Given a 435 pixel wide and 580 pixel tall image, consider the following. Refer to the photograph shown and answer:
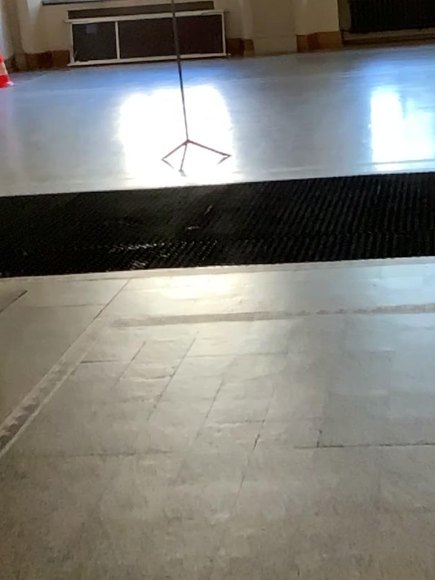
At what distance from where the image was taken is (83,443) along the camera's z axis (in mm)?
3716

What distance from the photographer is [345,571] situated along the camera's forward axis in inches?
112

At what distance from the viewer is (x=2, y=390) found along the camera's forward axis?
425cm

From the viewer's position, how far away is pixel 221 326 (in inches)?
183

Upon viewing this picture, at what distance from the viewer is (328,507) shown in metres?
3.15

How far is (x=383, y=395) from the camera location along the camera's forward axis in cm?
383
